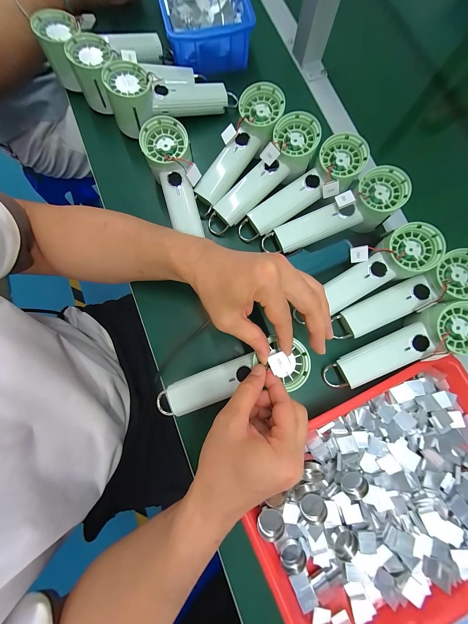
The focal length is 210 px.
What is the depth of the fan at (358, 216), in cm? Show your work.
Opposite edges: (280, 252), (407, 174)
Physical size ≈ 21.4 cm
Size in pixels = √((407 − 280)² + (252 − 174)²) = 149 px
Depth = focal length × physical size / size in pixels = 210 × 21.4 / 149 = 30.2 cm
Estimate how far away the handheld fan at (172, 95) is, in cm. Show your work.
Opposite edges: (108, 99), (228, 99)
Physical size ≈ 18.1 cm
Size in pixels = 228 − 108 = 120 px
Depth = focal length × physical size / size in pixels = 210 × 18.1 / 120 = 31.7 cm
